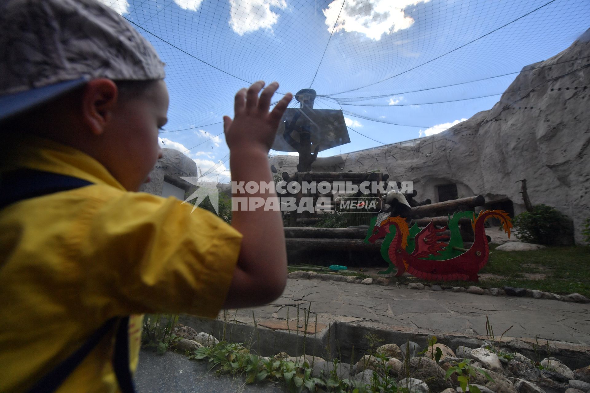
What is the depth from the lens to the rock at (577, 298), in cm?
381.4
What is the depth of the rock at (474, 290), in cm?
418.0
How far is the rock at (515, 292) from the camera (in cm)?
402.0
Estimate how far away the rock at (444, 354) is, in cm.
215.4
